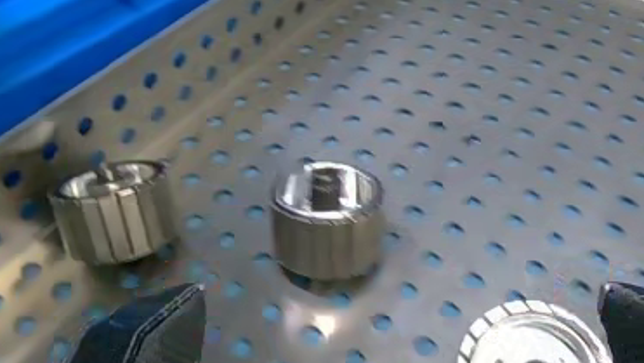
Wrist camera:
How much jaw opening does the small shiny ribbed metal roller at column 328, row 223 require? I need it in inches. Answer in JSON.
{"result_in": 1.4}
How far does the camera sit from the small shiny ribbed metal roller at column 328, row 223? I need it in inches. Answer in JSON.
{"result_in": 8.0}
